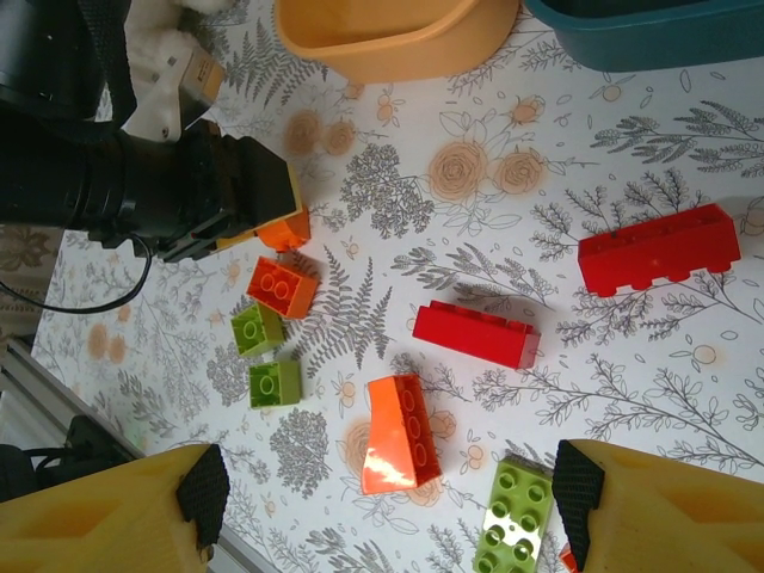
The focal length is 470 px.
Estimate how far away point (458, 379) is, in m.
0.28
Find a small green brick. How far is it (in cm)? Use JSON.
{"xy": [516, 522], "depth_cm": 24.8}
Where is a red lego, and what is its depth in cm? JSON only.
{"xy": [675, 245], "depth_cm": 20.5}
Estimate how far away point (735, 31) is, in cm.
19.1
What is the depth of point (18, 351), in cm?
59.8
